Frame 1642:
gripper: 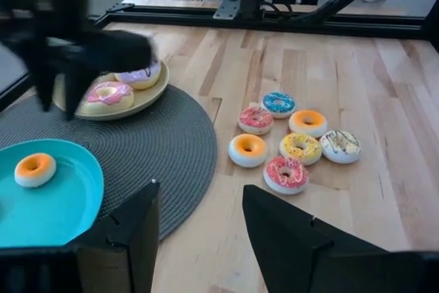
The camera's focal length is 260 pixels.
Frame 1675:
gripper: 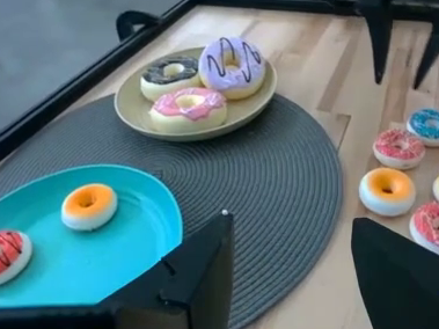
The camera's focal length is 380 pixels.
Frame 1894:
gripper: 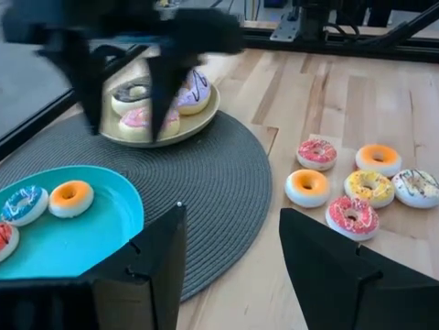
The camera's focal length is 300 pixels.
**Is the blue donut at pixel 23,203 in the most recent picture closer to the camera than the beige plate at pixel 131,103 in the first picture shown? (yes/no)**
yes

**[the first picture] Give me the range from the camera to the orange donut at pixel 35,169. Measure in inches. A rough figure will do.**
13 inches

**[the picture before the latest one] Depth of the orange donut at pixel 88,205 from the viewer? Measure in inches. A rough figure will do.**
13 inches

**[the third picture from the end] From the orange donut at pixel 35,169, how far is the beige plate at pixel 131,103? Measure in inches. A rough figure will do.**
6 inches

